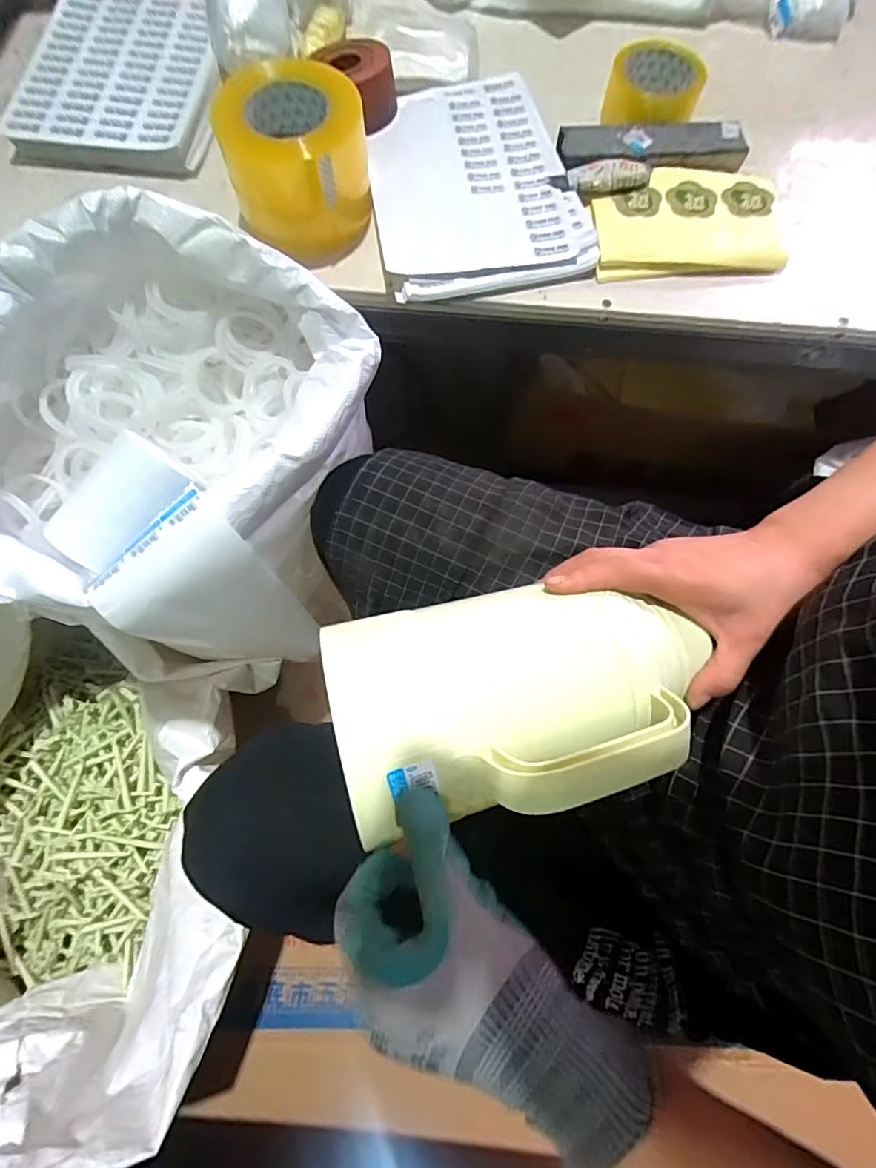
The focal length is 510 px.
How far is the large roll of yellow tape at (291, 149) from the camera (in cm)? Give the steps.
Endpoints: (304, 58), (304, 264)
Physical size ≈ 20.8 cm
Apparent size = 264 - 58 = 206 px
Distance from the camera = focal length · physical size / apparent size = 510 · 20.8 / 206 = 51.5 cm
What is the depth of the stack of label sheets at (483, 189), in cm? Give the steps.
Endpoints: (380, 259), (593, 221)
Physical size ≈ 23.7 cm
Apparent size = √((593 - 380)² + (259 - 221)²) = 216 px
Distance from the camera = focal length · physical size / apparent size = 510 · 23.7 / 216 = 56.0 cm
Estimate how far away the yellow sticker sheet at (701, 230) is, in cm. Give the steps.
Endpoints: (594, 225), (780, 217)
Physical size ≈ 19.8 cm
Apparent size = √((780 - 594)² + (225 - 217)²) = 186 px
Distance from the camera = focal length · physical size / apparent size = 510 · 19.8 / 186 = 54.3 cm
